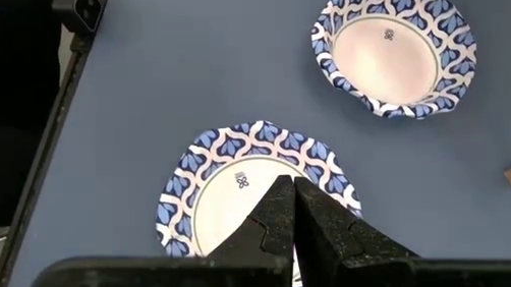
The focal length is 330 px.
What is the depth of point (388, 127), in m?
0.364
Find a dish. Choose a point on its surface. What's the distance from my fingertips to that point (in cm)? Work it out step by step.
Where the fingertips would meet: pixel (295, 187), depth: about 10.9 cm
Dish: pixel (393, 40), depth: about 38.6 cm
Forward = object depth - fingertip depth = 38.6 - 10.9 = 27.7 cm
Right of the fingertips: about 14.2 cm
Down from the fingertips: about -12.6 cm
Distance = sqrt(forward^2 + right^2 + down^2) = sqrt(27.7^2 + 14.2^2 + (-12.6)^2) = 33.6 cm
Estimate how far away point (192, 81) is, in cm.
37.5
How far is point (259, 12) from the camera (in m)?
0.418
